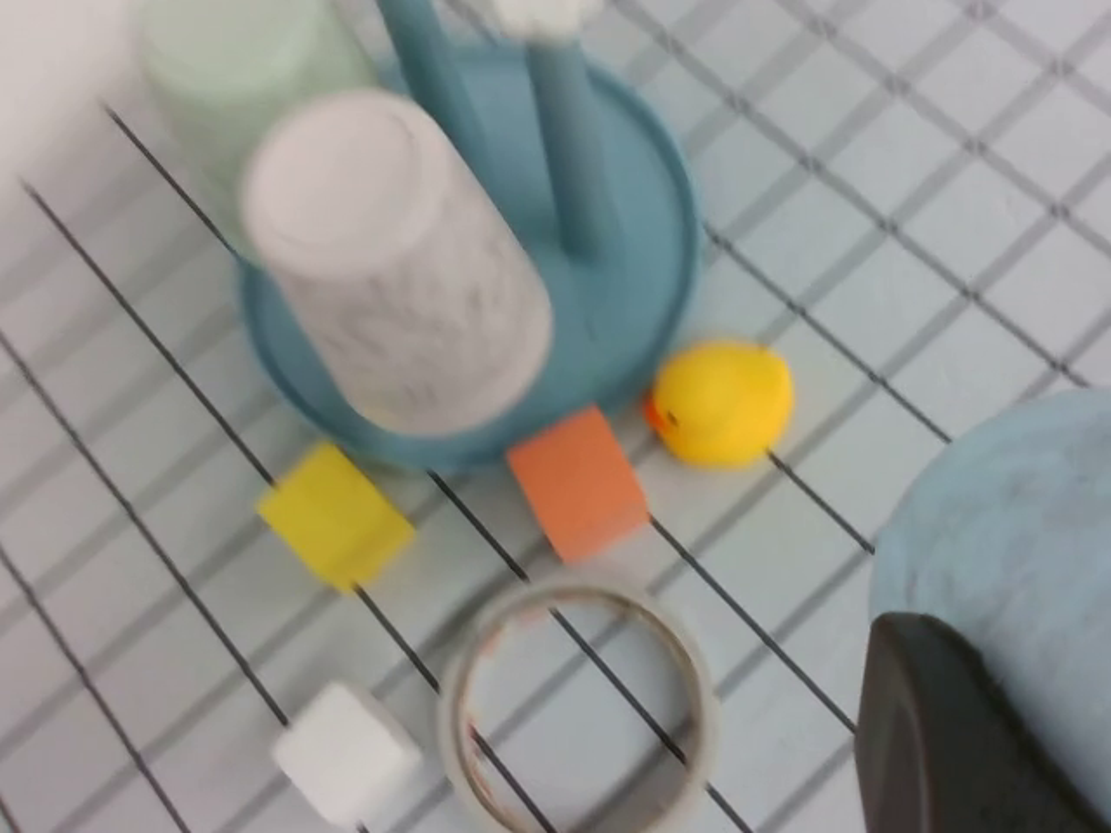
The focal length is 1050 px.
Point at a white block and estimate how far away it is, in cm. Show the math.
Location: (346, 755)
Edges: (301, 710), (392, 801)
Size in pixels = √((392 - 301)² + (801 - 710)²) = 129 px
Real size ≈ 4.3 cm
Depth = focal length × real size / size in pixels = 1050 × 4.3 / 129 = 35.0 cm
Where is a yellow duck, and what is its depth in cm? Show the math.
Location: (723, 405)
Edges: (651, 392), (791, 417)
Size in pixels = √((791 - 651)² + (417 - 392)²) = 142 px
Real size ≈ 5.1 cm
Depth = focal length × real size / size in pixels = 1050 × 5.1 / 142 = 37.7 cm
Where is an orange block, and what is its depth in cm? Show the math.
Location: (577, 483)
Edges: (549, 427), (612, 543)
Size in pixels = √((612 - 549)² + (543 - 427)²) = 132 px
Real size ≈ 4.7 cm
Depth = focal length × real size / size in pixels = 1050 × 4.7 / 132 = 37.4 cm
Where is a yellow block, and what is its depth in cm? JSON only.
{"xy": [335, 516], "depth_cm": 37.9}
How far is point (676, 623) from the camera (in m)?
0.36
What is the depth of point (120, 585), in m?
0.40
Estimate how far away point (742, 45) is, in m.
0.47
